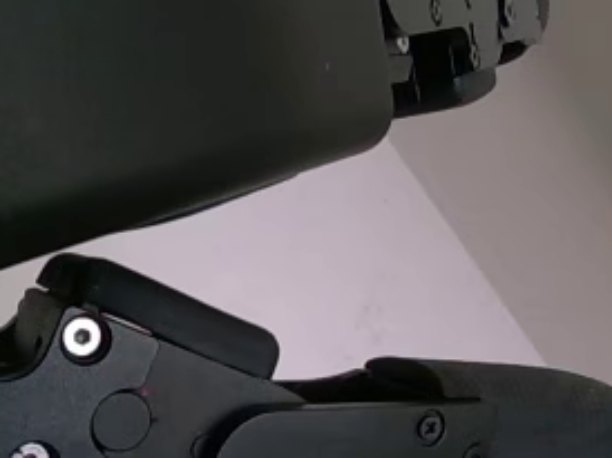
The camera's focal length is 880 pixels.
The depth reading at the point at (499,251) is 621 millimetres.
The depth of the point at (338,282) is 445 millimetres.
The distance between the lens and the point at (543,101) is 611 millimetres.
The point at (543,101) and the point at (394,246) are 174 millimetres apart.
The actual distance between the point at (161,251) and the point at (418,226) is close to 254 millimetres.
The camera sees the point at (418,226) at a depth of 566 millimetres.
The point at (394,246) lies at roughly 518 millimetres from the camera.
